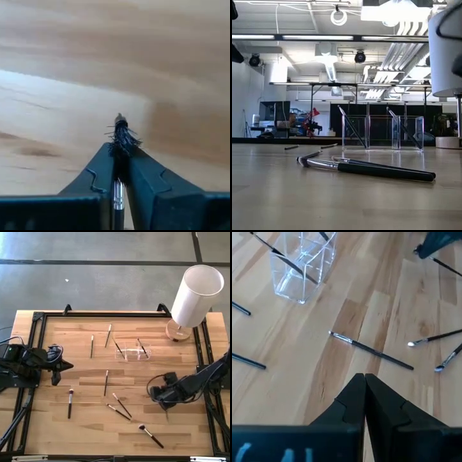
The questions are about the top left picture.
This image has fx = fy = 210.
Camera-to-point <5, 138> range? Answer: 155 mm
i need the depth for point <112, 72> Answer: 138 mm
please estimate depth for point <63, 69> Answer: 143 mm
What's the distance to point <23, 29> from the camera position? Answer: 144 mm
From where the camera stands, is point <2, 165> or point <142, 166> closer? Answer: Point <142, 166>
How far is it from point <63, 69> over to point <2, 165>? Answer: 90 mm
